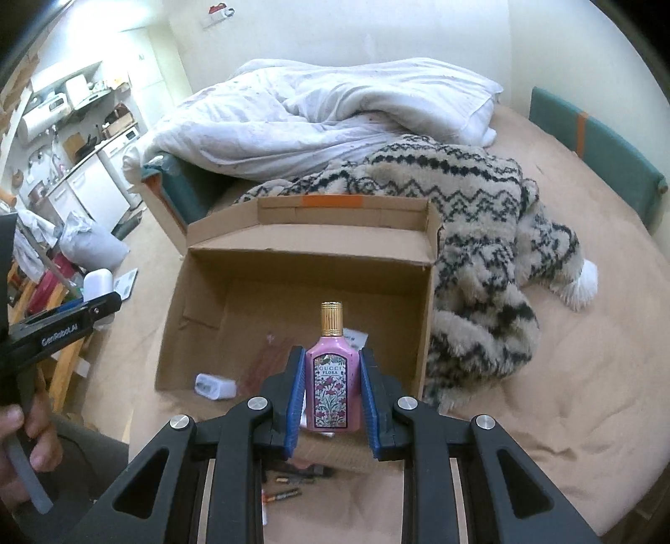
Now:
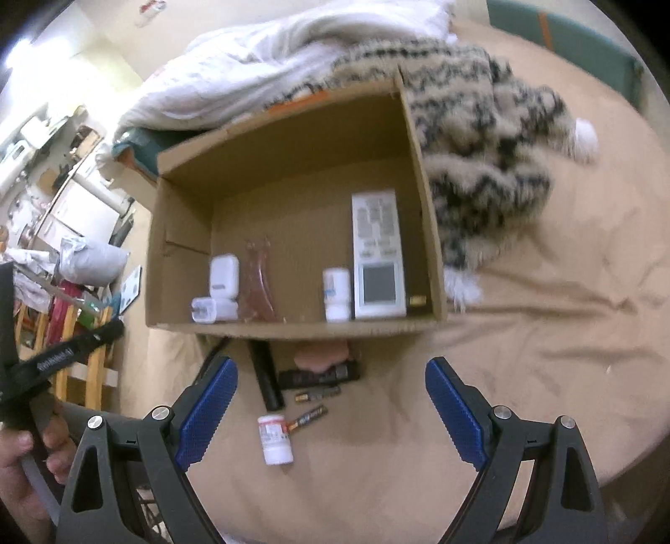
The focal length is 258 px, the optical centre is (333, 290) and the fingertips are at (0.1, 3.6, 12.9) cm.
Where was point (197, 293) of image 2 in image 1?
[203, 368]
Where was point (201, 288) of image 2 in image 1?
[206, 363]
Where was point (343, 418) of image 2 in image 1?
[312, 502]
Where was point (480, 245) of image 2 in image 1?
[455, 397]
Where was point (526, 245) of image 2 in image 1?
[496, 393]
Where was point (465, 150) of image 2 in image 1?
[471, 304]
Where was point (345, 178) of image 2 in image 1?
[360, 305]
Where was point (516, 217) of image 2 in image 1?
[494, 377]
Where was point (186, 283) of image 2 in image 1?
[194, 357]
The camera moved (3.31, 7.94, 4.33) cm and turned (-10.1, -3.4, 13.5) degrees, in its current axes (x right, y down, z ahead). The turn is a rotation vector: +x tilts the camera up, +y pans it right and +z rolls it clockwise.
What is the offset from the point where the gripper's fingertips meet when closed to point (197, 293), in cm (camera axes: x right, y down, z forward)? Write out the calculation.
Match in image 1: (203, 368)
Lens distortion: too large to triangulate
Depth by eye ≈ 30.0 cm
Right of the camera ≈ -17.4 cm
Down from the camera ≈ 0.4 cm
From the fingertips = (right, down, depth) − fingertips = (-17.4, 0.4, 30.0) − (0.1, 3.6, 12.9) = (-17.5, -3.2, 17.1) cm
Between the fingers? no
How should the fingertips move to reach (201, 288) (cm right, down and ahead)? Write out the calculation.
Match in image 1: (206, 363)
Lens distortion: too large to triangulate
Depth by eye ≈ 30.7 cm
Right of the camera ≈ -17.2 cm
Down from the camera ≈ -0.2 cm
From the fingertips = (right, down, depth) − fingertips = (-17.2, -0.2, 30.7) − (0.1, 3.6, 12.9) = (-17.3, -3.8, 17.8) cm
Between the fingers? no
